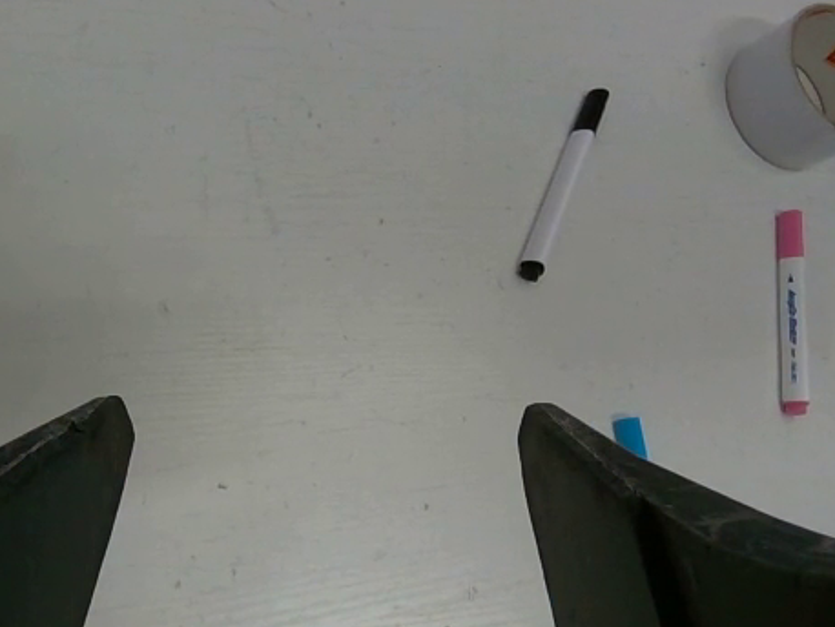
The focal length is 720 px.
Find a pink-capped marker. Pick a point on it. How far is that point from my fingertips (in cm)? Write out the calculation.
Where the fingertips would meet: pixel (321, 417), depth ≈ 14.9 cm
Pink-capped marker: pixel (788, 225), depth ≈ 42.2 cm
Ahead = object depth − fingertip depth = 42.2 − 14.9 = 27.3 cm
Right of the fingertips ≈ 26.8 cm
Down from the fingertips ≈ -8.3 cm
Distance = √(ahead² + right² + down²) = √(27.3² + 26.8² + (-8.3)²) = 39.1 cm
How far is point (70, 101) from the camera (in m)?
0.32
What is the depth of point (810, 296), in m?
0.43
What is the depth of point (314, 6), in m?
0.36
